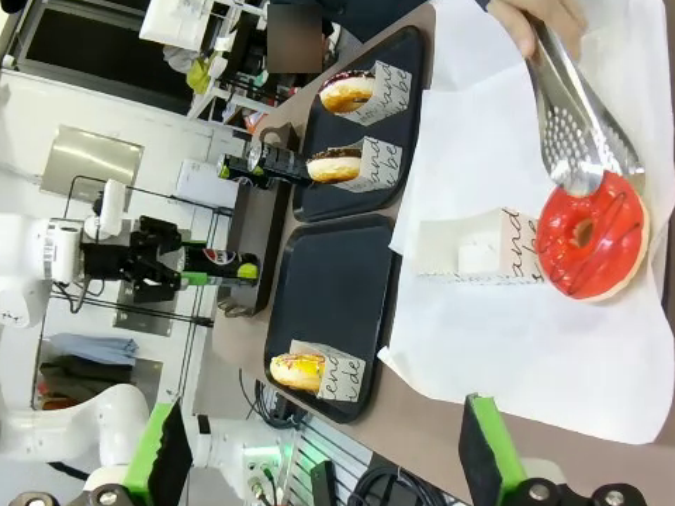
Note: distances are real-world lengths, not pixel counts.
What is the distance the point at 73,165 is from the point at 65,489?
2628 millimetres

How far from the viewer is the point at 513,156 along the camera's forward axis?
42.5 centimetres

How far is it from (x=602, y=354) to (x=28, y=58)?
462.0 cm

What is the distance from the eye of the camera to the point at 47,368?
11.179 feet

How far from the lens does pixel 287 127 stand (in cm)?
101.1

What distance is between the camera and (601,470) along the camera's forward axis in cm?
30.3

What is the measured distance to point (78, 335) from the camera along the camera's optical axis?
3524 mm

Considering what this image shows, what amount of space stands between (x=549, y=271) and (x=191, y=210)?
13.021ft

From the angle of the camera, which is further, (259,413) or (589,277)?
(259,413)

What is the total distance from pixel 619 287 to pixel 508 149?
0.173 m

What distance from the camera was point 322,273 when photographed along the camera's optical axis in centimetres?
75.1

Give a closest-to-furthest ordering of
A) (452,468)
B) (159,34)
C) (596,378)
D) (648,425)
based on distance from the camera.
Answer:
(648,425), (596,378), (452,468), (159,34)

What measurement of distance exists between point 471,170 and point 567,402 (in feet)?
0.737

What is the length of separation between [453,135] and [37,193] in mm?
3986

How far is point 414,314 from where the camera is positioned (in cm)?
49.8

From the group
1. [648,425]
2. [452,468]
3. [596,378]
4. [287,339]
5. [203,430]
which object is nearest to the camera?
[648,425]

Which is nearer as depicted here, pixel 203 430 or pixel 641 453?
pixel 641 453

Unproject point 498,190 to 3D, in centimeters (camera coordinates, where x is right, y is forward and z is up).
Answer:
(14.2, 43.2, 5.5)

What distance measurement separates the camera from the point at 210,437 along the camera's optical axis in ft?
3.321

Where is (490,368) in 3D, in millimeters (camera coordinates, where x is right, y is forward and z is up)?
(128, 406, -96)

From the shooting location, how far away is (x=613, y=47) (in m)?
0.347

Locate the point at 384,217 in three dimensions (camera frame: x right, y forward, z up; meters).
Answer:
(0.059, 0.635, 0.045)

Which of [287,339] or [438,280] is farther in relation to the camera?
[287,339]
